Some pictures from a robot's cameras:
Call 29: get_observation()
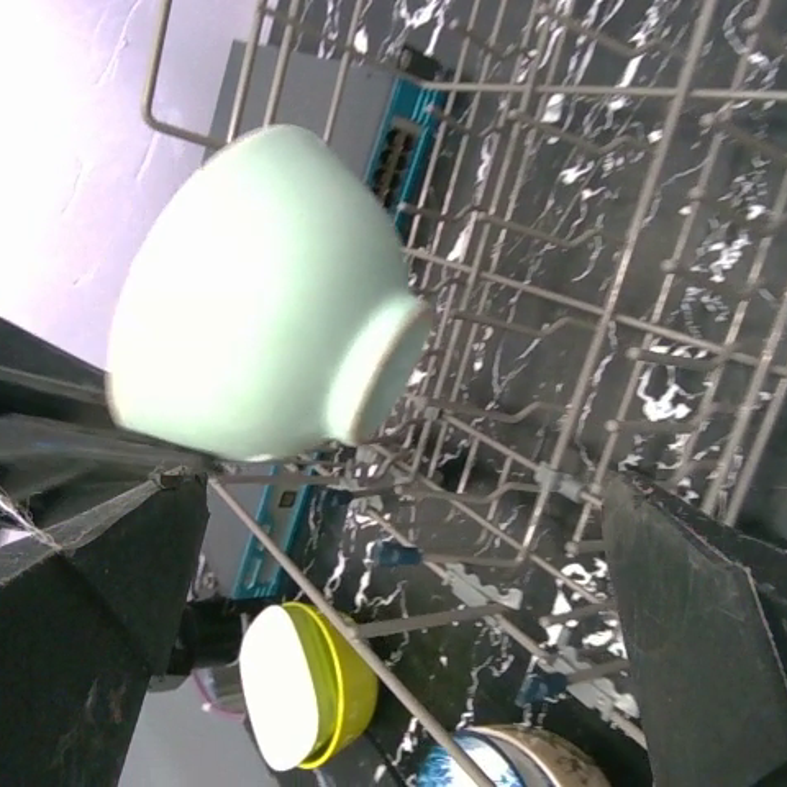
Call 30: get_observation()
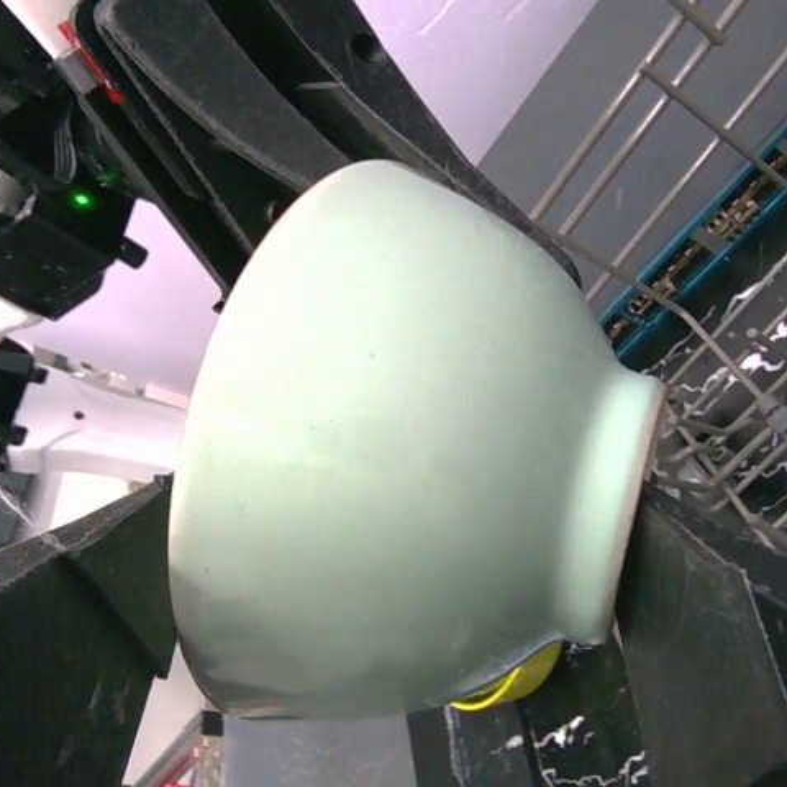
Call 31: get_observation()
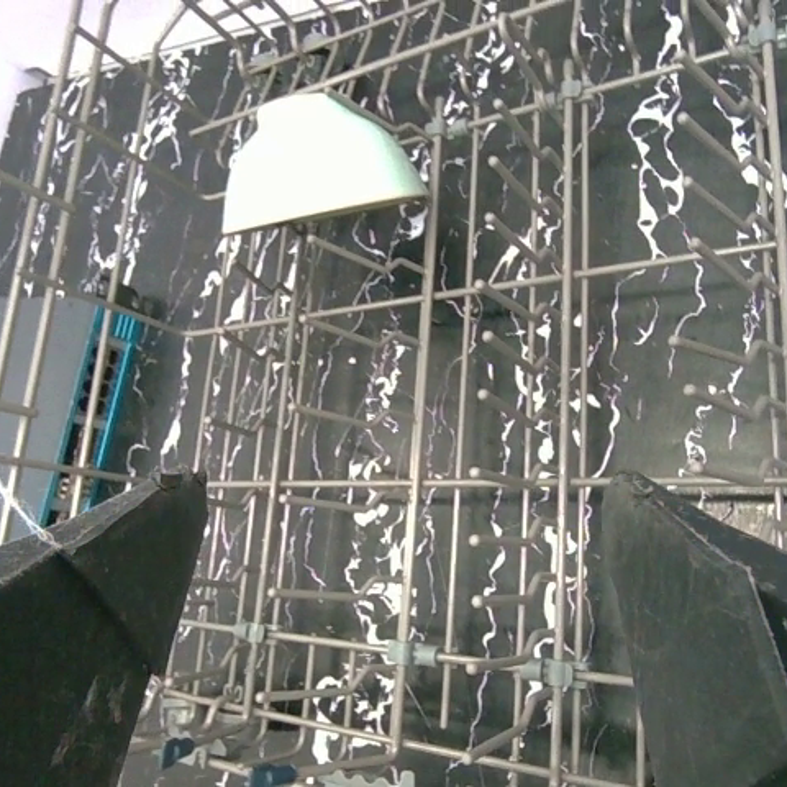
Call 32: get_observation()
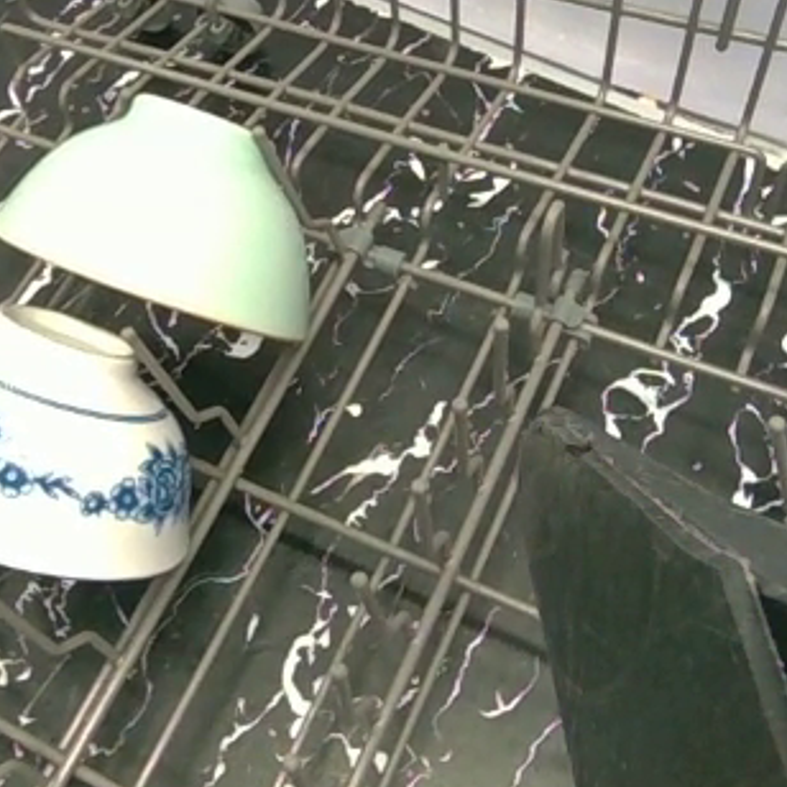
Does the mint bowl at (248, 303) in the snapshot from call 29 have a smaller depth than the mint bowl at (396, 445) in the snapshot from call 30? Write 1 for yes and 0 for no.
0
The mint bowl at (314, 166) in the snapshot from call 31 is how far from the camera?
0.36 m
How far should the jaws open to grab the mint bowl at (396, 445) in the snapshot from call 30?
0.07 m
